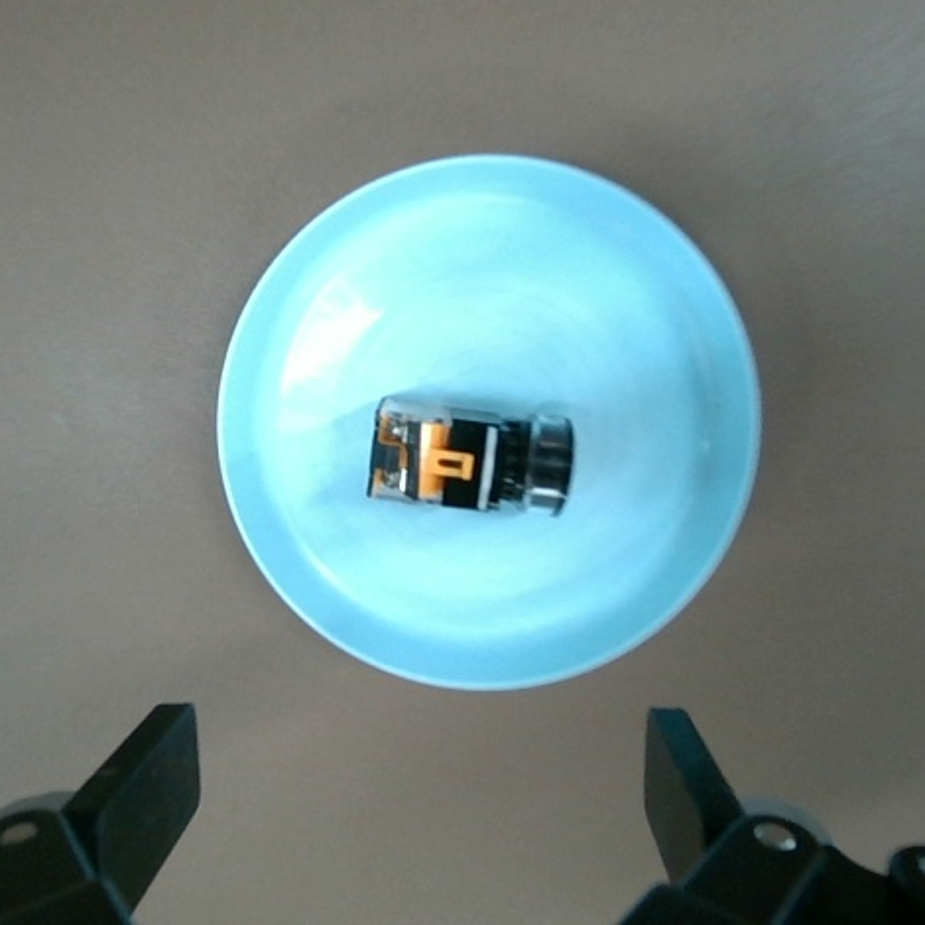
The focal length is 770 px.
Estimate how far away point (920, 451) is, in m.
0.28
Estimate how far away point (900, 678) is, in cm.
30.1
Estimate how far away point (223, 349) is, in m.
0.27
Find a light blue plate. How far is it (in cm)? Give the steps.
Position in the image: (512, 286)
Edge pixels: (219, 422), (758, 422)
Apparent size = 758 - 219 = 539 px
Physical size ≈ 18.3 cm
Depth = focal length · physical size / apparent size = 770 · 18.3 / 539 = 26.1 cm
